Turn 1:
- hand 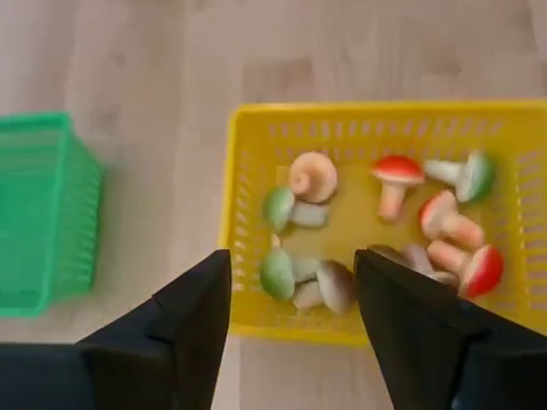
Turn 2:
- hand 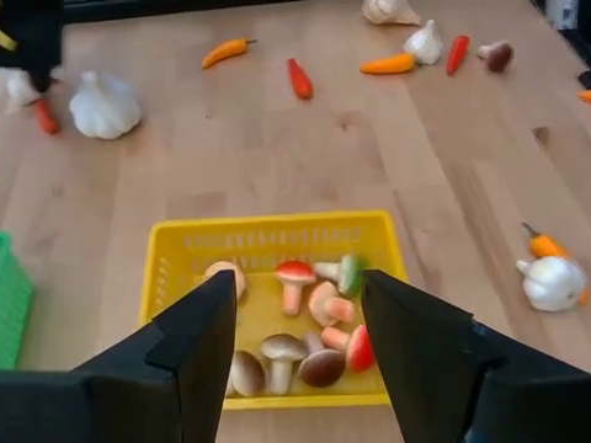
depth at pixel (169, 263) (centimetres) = 25.5
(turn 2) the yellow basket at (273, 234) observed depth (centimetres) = 26.2
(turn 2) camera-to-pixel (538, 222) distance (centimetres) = 32.3
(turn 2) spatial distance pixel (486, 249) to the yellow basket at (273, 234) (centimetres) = 16.5
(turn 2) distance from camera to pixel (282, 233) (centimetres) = 26.1
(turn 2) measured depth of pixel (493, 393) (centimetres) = 5.7
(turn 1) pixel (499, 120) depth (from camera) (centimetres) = 17.9
